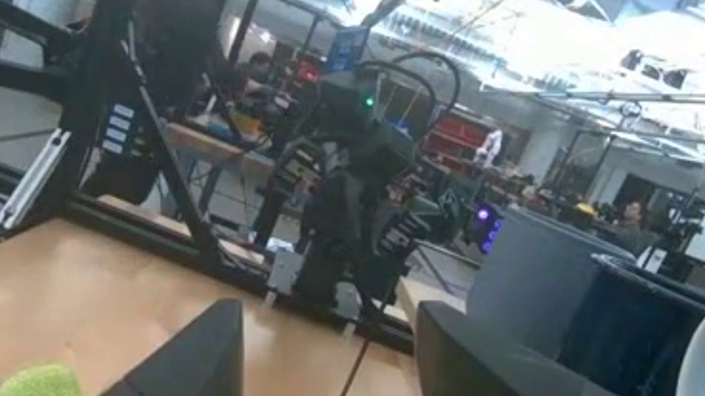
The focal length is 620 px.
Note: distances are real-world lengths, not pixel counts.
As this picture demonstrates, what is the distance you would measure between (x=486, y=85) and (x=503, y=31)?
1.243ft

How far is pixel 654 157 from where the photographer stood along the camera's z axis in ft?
14.790

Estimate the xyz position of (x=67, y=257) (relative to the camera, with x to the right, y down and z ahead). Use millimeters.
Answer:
(-315, 65, 649)

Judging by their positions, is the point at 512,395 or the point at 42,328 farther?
the point at 42,328

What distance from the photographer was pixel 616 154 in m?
4.501

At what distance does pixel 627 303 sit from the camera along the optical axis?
343 mm

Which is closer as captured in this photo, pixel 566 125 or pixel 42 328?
pixel 42 328

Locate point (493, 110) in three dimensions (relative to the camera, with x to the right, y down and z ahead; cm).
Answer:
(98.5, -62.2, 469.8)

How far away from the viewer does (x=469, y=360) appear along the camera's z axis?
87mm

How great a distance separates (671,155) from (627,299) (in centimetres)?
463.9

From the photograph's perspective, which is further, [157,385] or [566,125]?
[566,125]

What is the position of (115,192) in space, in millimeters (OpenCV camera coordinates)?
(-314, -8, 791)

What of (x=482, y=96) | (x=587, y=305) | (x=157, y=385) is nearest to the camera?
(x=157, y=385)

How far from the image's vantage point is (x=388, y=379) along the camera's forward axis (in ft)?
2.416

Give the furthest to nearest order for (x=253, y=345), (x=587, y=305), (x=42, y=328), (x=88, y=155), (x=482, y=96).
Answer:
(x=482, y=96)
(x=88, y=155)
(x=253, y=345)
(x=42, y=328)
(x=587, y=305)

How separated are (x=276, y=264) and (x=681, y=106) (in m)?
4.371

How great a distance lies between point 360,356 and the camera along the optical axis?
71.5 centimetres

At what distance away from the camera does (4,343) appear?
0.438 metres

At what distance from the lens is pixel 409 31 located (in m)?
4.610

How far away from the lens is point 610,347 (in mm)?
341

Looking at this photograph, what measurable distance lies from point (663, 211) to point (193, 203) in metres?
3.699

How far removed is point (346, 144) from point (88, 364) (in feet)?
1.169

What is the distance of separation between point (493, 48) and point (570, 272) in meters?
4.537
